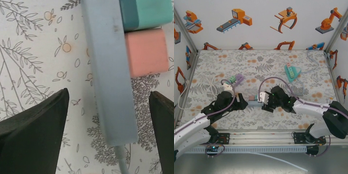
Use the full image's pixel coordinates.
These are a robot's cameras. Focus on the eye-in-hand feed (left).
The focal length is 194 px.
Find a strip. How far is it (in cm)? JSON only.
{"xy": [102, 41], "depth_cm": 15.3}
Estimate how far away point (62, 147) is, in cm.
18.9
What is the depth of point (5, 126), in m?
0.078
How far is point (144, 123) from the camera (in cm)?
20.8
